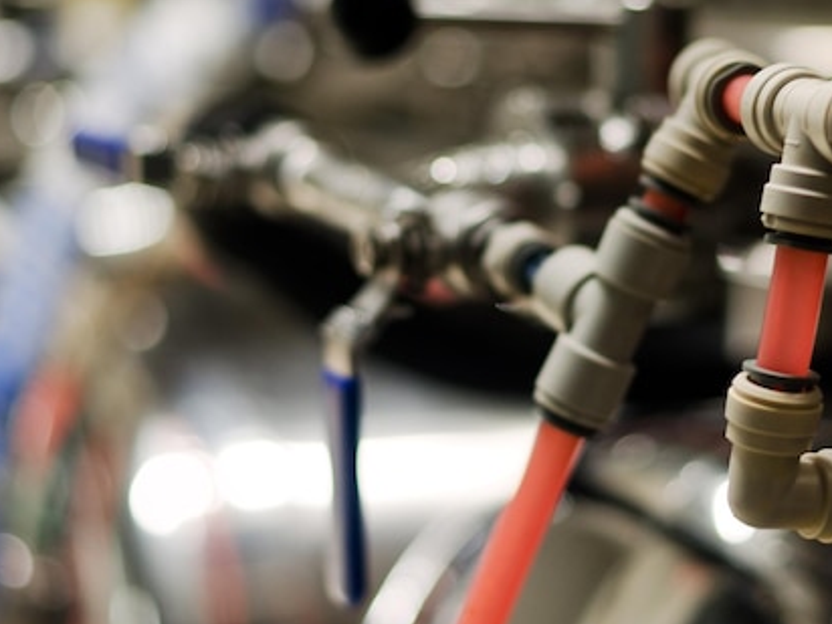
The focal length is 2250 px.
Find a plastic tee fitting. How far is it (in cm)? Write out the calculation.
Position in the image: (602, 316)
Edge pixels: (560, 425), (643, 217)
Apparent size = √((643 − 560)² + (425 − 217)²) = 224 px
Real size ≈ 4.5 cm
Depth = focal length × real size / apparent size = 2250 × 4.5 / 224 = 45.2 cm
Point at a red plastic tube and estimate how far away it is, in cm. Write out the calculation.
Position in the image: (792, 312)
Edge pixels: (780, 372), (802, 251)
Apparent size = √((802 − 780)² + (372 − 251)²) = 123 px
Real size ≈ 2.2 cm
Depth = focal length × real size / apparent size = 2250 × 2.2 / 123 = 40.2 cm
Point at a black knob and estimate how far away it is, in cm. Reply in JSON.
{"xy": [374, 11], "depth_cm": 58.1}
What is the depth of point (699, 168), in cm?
43.7
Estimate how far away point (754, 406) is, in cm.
40.4
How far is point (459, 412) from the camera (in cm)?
67.3
